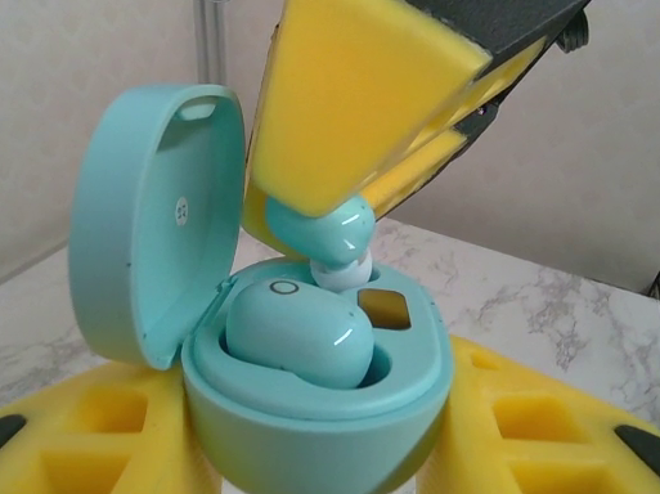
1. If you stood in front of the camera facing into its lens, which hand would be on the side of the teal charging case at column 160, row 184: left or right?
right
2. Where, right or left, would the teal charging case at column 160, row 184 be in a left-right mirrored copy of the picture?
right
